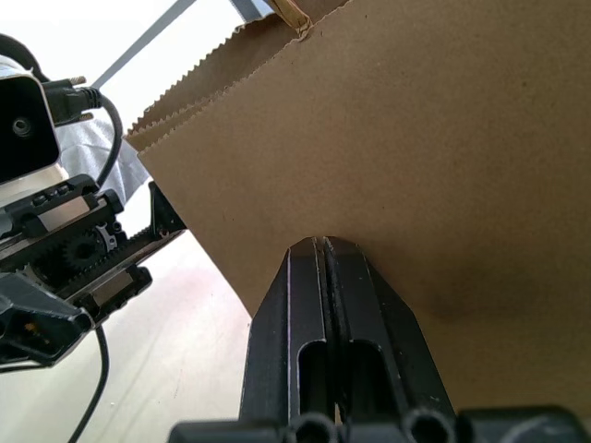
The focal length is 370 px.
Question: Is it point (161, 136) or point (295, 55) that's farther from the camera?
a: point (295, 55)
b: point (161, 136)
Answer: b: point (161, 136)

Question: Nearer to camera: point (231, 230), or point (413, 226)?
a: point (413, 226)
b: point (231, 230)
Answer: a: point (413, 226)

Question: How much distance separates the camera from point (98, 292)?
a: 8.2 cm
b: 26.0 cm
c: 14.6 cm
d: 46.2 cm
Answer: c: 14.6 cm

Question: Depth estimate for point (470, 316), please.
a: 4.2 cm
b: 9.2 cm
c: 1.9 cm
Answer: b: 9.2 cm

